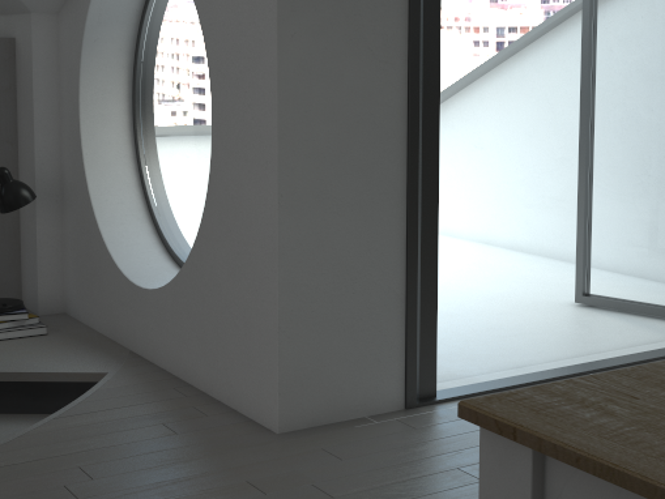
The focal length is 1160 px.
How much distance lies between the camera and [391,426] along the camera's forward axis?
13.3 ft

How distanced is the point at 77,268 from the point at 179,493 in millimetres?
2429

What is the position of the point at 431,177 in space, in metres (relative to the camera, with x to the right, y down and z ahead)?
(0.36, -0.27, 4.21)

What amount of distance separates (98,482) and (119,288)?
1.74m

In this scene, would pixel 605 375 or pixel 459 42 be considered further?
pixel 459 42

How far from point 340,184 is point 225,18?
2.39ft

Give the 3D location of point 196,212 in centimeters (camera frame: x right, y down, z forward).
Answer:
(-236, -66, 2046)

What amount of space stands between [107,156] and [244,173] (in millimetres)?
1700

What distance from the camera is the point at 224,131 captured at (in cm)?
418

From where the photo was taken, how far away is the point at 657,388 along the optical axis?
65.2 inches

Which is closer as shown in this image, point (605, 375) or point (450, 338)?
point (605, 375)

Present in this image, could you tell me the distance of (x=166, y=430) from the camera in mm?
4056

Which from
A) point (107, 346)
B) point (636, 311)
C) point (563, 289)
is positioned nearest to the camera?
point (107, 346)

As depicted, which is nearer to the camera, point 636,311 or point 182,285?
point 182,285

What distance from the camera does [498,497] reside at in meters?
1.58

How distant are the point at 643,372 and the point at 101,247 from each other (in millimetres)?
3957

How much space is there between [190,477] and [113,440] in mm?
462

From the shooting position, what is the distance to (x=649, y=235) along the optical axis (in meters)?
25.9

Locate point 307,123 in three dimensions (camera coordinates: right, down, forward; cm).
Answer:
(-8, -42, 389)

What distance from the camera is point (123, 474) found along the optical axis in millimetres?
3636

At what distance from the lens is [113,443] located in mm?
3927

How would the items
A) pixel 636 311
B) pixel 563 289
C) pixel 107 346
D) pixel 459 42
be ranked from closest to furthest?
pixel 107 346
pixel 636 311
pixel 563 289
pixel 459 42

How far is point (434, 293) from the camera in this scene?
4.29 metres
